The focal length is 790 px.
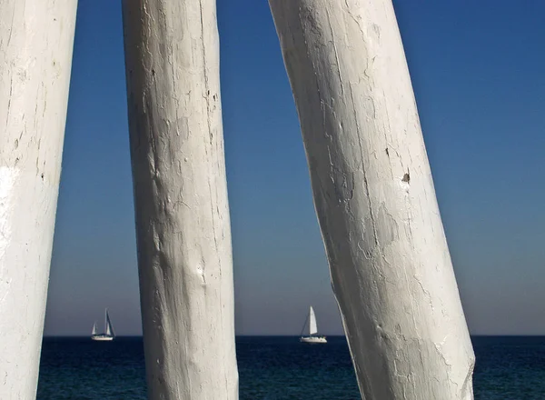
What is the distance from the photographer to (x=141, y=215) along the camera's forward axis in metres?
4.54

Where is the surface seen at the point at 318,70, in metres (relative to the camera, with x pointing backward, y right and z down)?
(-3.34, 0.19, -0.55)

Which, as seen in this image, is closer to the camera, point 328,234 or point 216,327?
point 328,234

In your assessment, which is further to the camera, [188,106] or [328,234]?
[188,106]

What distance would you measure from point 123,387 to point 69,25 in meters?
57.8

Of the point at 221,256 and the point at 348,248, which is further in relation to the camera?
the point at 221,256

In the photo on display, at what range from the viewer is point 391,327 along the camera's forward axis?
3201 millimetres

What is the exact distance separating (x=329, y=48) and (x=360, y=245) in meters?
0.83

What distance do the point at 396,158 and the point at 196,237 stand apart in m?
1.59

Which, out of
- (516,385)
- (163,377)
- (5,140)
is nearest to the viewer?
(5,140)

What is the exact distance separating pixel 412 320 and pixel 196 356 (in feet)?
5.44

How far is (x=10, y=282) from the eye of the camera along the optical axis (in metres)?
3.11

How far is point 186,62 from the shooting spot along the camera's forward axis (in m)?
4.46

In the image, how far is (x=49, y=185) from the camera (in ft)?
10.9

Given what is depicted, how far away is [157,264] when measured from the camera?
440 cm

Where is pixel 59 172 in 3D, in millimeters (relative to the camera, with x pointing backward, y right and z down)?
(-3414, -918, -119)

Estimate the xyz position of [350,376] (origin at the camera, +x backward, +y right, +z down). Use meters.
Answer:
(-67.00, 6.57, 14.94)

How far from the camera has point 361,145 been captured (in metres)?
3.25

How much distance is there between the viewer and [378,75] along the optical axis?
3279 mm

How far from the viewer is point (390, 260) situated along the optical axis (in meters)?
3.21

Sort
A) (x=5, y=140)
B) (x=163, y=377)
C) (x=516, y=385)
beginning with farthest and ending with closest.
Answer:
(x=516, y=385), (x=163, y=377), (x=5, y=140)

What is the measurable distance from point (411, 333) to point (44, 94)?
1.80m

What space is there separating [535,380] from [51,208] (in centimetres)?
6479
